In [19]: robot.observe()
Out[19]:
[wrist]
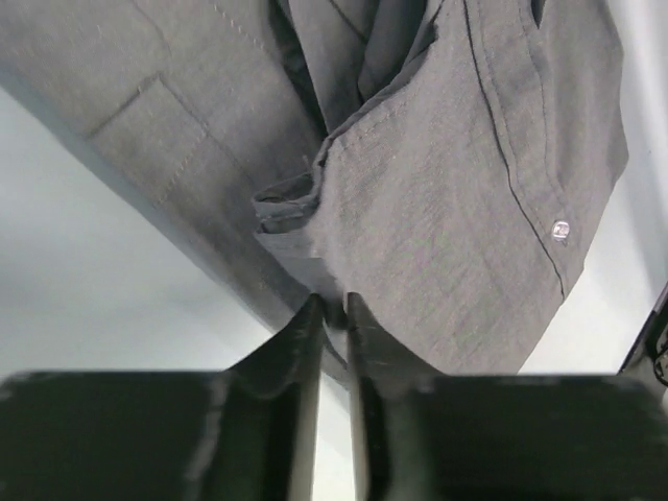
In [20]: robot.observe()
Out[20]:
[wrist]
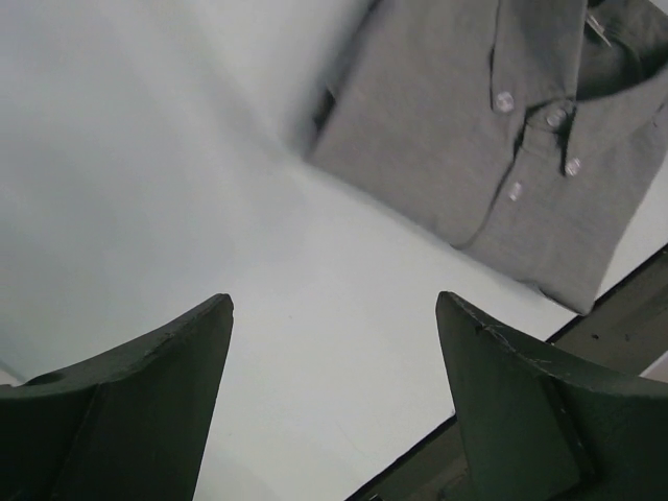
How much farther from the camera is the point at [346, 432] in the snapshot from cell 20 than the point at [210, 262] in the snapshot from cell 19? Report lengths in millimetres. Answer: 171
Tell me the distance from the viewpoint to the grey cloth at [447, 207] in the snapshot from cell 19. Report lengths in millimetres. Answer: 219
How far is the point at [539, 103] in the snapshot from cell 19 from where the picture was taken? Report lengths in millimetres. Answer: 252
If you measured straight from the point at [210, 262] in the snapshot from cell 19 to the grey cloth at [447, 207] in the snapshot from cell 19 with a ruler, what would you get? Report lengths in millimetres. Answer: 130
